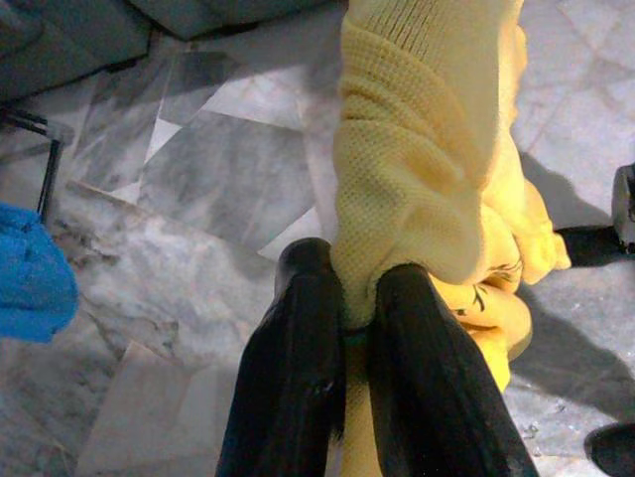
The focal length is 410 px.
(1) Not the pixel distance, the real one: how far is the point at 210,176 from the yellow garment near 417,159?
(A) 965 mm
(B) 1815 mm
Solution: (A)
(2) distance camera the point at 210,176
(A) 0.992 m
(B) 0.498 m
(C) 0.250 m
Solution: (A)
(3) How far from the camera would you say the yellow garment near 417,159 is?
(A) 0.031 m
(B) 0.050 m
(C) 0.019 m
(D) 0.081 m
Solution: (D)
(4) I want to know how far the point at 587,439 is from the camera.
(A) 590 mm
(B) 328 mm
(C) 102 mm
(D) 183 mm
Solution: (A)
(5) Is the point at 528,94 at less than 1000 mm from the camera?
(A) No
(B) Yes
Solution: (B)
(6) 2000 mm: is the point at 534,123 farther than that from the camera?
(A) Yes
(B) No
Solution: (B)
